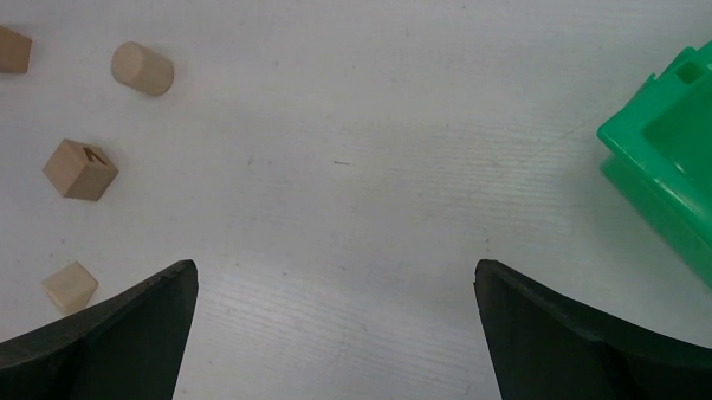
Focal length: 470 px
Q1. Is the cubes farther from the left or right edge of the photo?
A1. Right

Q2. To look directly at the cubes, should a person facing the camera head-on turn right or left?
A2. Right

